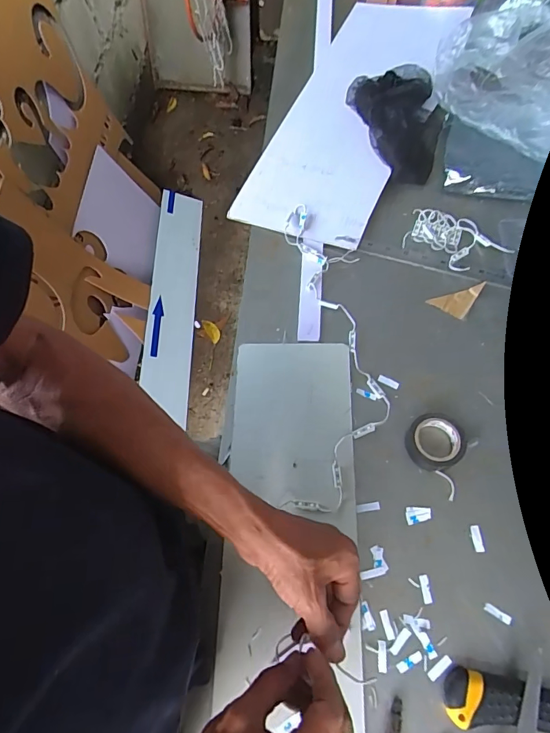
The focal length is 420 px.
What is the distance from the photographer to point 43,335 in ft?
1.04

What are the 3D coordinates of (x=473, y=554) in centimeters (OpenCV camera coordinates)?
(20.2, 19.2, 42.8)

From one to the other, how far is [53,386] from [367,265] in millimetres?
428

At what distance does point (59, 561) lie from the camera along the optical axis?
23.5cm

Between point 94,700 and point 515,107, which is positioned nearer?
point 94,700

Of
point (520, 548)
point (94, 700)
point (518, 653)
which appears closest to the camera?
point (94, 700)

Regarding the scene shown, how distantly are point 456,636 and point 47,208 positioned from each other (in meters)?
1.28

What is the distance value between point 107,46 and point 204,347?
1145mm

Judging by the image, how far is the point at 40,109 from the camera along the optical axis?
115.0cm

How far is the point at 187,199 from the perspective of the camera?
5.274ft

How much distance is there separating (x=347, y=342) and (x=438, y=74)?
459 millimetres

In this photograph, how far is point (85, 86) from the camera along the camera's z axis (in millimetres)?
1298

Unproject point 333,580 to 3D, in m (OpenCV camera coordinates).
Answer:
(0.048, 0.176, 0.345)

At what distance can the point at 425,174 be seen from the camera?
0.63 m

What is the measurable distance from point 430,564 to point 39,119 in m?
1.36

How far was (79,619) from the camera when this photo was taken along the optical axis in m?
0.23

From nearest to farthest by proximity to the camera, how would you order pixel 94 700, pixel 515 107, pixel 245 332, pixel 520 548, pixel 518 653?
1. pixel 94 700
2. pixel 518 653
3. pixel 520 548
4. pixel 245 332
5. pixel 515 107

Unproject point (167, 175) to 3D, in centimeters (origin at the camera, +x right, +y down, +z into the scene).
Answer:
(-45.1, -79.6, 175.4)

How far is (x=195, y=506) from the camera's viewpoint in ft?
1.09

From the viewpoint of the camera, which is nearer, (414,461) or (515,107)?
(414,461)

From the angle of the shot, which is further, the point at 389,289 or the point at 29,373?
the point at 389,289

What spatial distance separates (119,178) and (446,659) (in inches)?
60.59

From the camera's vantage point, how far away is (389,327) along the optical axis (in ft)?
1.77
